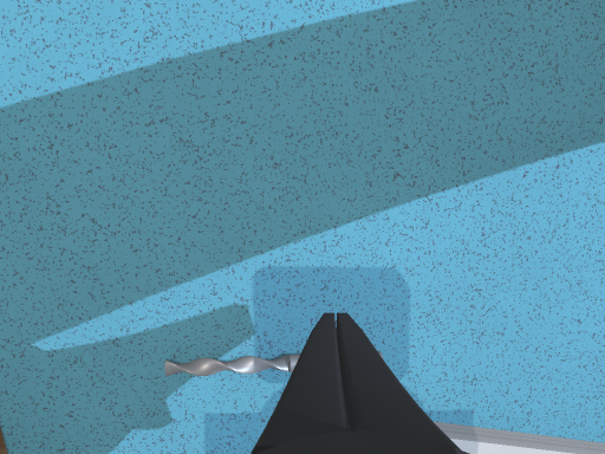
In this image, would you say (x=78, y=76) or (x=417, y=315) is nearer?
(x=78, y=76)

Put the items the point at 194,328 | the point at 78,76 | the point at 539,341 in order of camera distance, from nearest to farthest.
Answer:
the point at 78,76
the point at 194,328
the point at 539,341

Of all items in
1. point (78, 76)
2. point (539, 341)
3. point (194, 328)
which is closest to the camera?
point (78, 76)

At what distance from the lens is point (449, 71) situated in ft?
0.618

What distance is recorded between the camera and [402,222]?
0.197 metres

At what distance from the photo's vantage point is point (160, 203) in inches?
7.13

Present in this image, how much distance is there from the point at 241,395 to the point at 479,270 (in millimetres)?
117

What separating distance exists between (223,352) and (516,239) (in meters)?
0.137

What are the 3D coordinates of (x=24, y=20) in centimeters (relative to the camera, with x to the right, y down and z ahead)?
(-9.8, -7.3, 16.4)

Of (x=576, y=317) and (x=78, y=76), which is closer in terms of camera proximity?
(x=78, y=76)

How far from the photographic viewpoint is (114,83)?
171 mm

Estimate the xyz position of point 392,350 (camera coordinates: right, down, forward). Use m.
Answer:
(0.040, 0.055, 0.206)

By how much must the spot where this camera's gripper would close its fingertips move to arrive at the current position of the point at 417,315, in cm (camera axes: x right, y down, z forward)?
(3.9, 0.3, 4.1)

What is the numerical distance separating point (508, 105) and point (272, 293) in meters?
0.126

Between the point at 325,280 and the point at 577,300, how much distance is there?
0.120m

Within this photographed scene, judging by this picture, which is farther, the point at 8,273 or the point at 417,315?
the point at 417,315

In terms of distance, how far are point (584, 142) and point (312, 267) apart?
0.428 ft

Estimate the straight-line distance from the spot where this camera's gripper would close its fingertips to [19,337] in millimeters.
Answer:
124

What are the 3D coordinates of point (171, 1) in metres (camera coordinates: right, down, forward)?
(-0.048, -0.082, 0.169)

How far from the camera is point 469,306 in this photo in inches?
8.19

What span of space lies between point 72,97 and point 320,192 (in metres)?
0.099

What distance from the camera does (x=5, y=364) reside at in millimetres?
183

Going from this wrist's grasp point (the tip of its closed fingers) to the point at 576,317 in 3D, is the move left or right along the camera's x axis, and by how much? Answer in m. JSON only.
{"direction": "right", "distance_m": 0.116}

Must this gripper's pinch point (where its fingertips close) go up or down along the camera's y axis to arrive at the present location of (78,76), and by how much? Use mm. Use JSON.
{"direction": "up", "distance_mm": 90}

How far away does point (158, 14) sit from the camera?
16.9cm

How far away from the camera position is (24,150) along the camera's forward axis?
0.171 metres

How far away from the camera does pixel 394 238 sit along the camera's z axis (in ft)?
0.647
